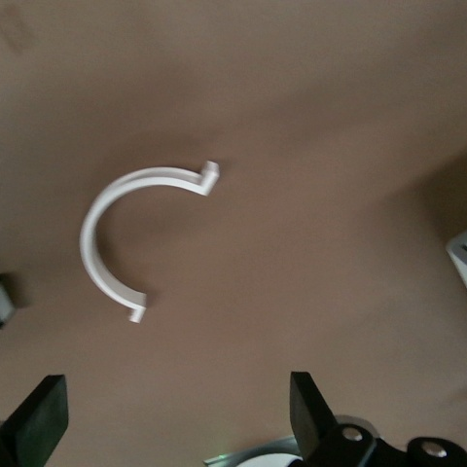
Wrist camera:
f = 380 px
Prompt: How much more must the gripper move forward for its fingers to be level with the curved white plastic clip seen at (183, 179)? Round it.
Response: approx. 0.19m

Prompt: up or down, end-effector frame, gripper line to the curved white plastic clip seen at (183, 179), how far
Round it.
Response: 0.10m up

